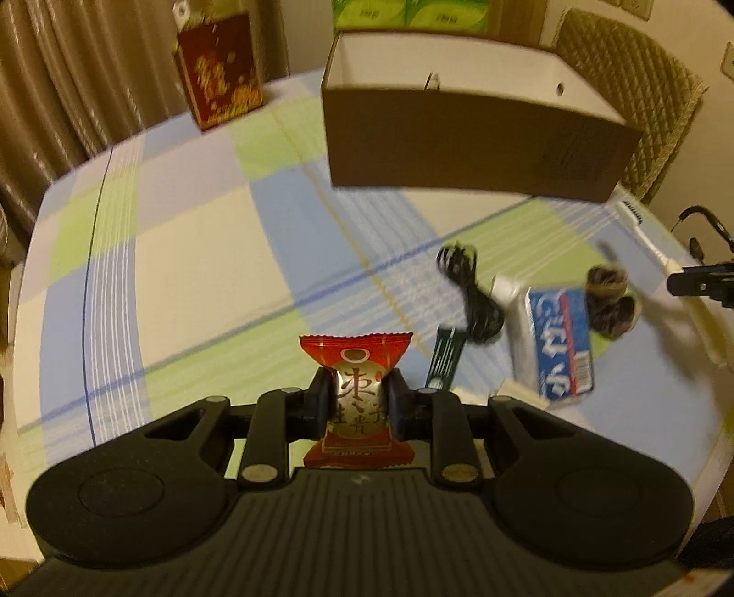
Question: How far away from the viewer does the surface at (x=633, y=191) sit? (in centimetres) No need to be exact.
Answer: about 62 centimetres

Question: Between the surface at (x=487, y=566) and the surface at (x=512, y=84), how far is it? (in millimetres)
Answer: about 589 millimetres

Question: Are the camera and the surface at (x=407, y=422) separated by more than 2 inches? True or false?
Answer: true

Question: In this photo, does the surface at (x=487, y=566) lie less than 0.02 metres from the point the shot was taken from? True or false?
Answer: false

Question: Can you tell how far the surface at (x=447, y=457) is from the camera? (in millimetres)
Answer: about 67 millimetres

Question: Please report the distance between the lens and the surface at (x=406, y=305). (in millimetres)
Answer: about 273 millimetres

